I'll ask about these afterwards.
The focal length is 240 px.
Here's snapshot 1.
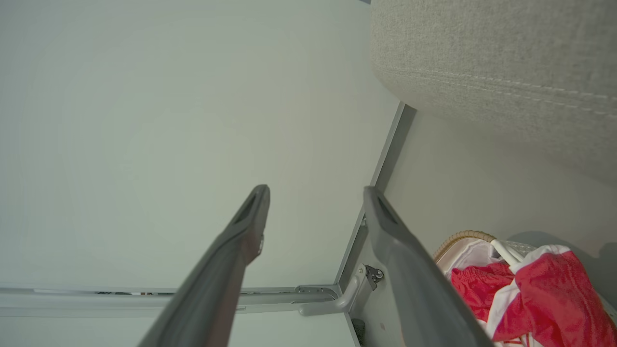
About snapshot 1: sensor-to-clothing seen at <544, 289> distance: 248 millimeters.
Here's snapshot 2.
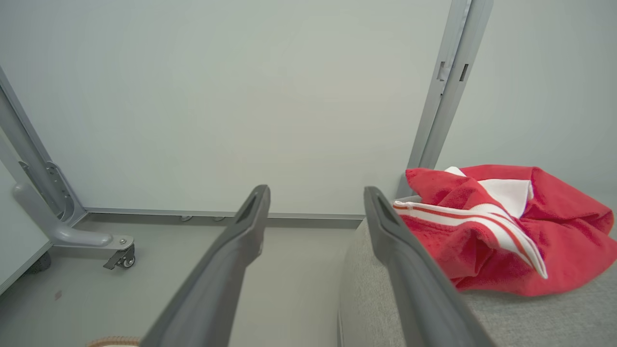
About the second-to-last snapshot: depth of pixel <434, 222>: 650 millimeters.
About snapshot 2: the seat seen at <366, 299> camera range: 294 millimeters.
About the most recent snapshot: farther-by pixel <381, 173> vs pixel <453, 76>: 135 millimeters.
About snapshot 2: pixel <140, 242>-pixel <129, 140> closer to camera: Pixel <129, 140>.
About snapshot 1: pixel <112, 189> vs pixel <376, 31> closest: Pixel <376, 31>.
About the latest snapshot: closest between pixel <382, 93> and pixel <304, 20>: Pixel <304, 20>.
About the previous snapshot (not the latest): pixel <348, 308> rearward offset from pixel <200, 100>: 306 millimeters.
